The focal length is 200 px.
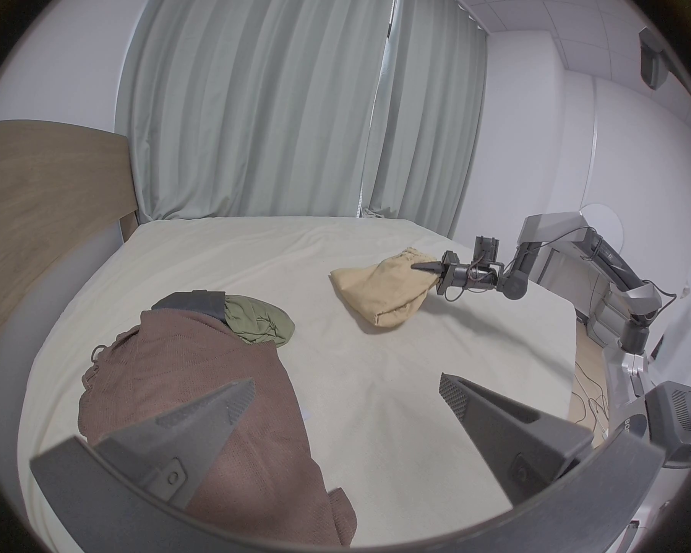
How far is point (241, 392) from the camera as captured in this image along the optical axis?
7.7 cm

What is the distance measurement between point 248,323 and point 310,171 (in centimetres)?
113.8

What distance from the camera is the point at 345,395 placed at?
0.26 meters

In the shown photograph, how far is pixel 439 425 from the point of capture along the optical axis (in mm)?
226

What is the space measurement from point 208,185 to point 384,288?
1.09 metres

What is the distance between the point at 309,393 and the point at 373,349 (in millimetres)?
144

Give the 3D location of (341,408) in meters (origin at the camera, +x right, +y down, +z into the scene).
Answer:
(-0.006, 0.182, 0.243)

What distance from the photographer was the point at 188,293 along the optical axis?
0.32 meters

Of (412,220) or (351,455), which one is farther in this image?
(412,220)

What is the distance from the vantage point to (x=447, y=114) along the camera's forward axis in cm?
135.4

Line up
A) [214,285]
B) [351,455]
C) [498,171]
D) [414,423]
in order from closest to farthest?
[351,455], [414,423], [214,285], [498,171]

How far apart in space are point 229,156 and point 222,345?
3.505 ft

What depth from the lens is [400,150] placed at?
4.443 ft

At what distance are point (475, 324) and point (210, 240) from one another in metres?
0.93

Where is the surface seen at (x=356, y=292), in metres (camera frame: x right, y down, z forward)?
(0.026, 0.036, 0.448)

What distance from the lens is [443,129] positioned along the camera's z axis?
1.42 meters

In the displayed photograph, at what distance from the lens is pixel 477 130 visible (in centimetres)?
158.2

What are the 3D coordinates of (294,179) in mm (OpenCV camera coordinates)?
(-313, -606, 1142)

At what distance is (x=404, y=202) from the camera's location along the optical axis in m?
1.73

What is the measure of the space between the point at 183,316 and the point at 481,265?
0.59 meters

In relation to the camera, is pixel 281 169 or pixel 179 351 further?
pixel 281 169

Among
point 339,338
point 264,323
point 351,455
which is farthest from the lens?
point 339,338

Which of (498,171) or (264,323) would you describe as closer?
(264,323)
